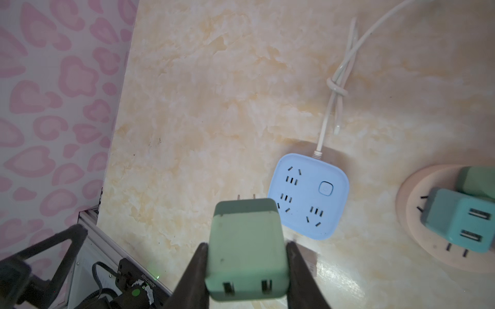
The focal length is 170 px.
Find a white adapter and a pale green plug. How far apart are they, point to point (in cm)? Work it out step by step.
White adapter: pixel (308, 191), depth ≈ 23.3 cm
Pale green plug: pixel (248, 263), depth ≈ 7.9 cm
Difference across the image ≈ 8.3 cm
Depth difference = 23.3 - 7.9 = 15.4 cm
Straight-line distance = sqrt(difference across the image^2 + depth difference^2) = sqrt(8.3^2 + 15.4^2) = 17.5 cm
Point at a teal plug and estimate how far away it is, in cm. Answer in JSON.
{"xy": [449, 217], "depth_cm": 15.2}
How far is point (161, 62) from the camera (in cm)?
38.9
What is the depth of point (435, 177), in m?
0.186
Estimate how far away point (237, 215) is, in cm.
10.2
